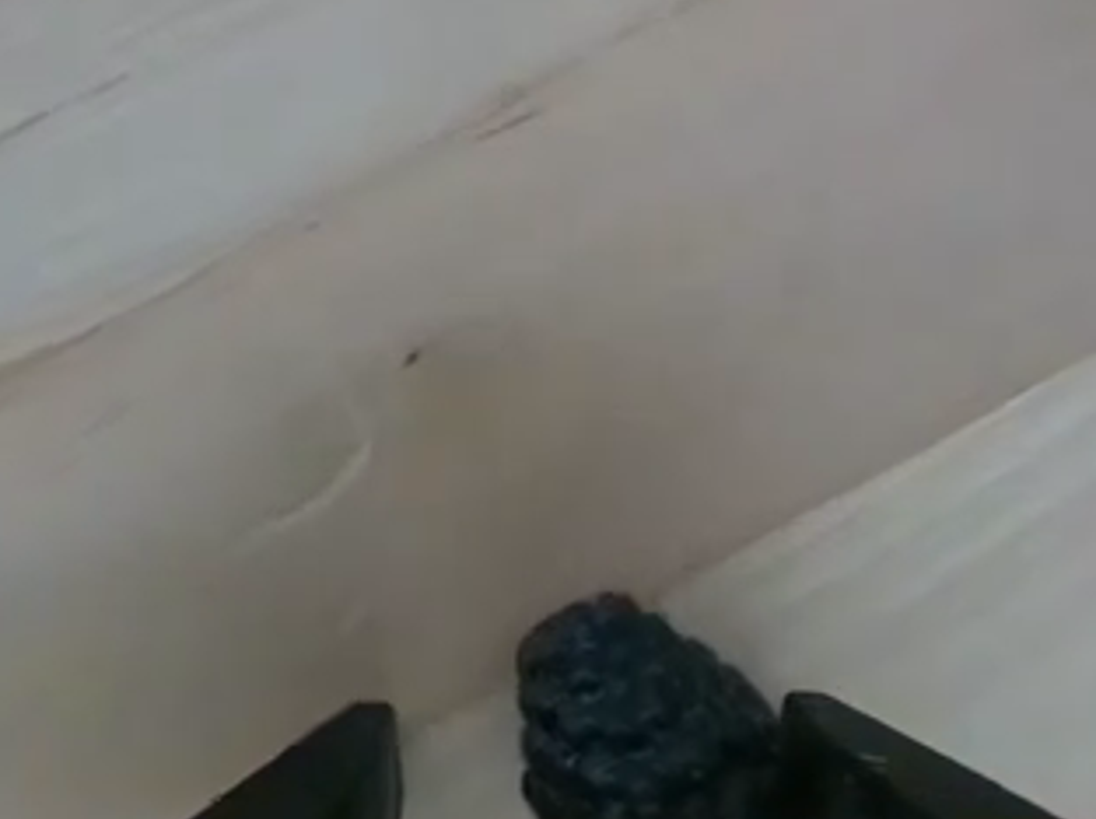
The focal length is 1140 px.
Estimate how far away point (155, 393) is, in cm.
9.6
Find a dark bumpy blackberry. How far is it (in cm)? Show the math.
Location: (653, 747)
Opposite edges: (523, 758), (782, 739)
Span in the image = √((782 - 523)² + (758 - 739)²) = 260 px
Real span ≈ 2.2 cm
Distance from the camera = focal length · real span / span in the image = 1140 · 2.2 / 260 = 9.6 cm
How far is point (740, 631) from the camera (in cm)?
10.3
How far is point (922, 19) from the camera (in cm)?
9.8
